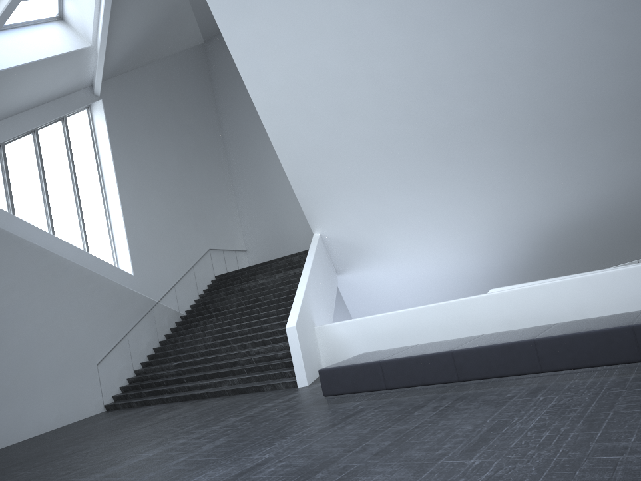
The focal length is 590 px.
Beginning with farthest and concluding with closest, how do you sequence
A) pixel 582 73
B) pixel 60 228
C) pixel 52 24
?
pixel 60 228
pixel 52 24
pixel 582 73

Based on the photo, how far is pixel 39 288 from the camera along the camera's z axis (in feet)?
48.5

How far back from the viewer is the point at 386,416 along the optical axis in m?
7.61

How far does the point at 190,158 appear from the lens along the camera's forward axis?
78.3ft

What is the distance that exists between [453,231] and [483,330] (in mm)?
4357

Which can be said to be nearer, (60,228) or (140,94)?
(60,228)

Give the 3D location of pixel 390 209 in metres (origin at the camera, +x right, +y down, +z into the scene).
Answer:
(1.87, -0.83, 15.85)

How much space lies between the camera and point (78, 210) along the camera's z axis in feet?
57.8

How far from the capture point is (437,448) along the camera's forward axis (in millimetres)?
5664

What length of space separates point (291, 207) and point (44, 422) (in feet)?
45.0

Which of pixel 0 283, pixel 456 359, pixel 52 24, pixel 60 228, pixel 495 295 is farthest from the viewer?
pixel 60 228

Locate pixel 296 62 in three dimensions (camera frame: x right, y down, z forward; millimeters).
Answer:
(-517, -3825, 12716)

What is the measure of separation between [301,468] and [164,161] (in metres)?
17.7

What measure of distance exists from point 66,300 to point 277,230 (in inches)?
450

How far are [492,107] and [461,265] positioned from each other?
6.04m

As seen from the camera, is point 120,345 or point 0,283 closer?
point 0,283

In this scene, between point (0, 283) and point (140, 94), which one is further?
point (140, 94)

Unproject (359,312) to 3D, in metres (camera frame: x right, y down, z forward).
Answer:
(1.44, 2.62, 21.64)

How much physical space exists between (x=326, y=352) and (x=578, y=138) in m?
7.16

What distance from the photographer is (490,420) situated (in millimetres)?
6286

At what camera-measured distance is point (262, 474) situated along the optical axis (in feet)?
19.8

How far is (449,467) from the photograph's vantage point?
501cm

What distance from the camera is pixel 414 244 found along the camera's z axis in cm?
1682
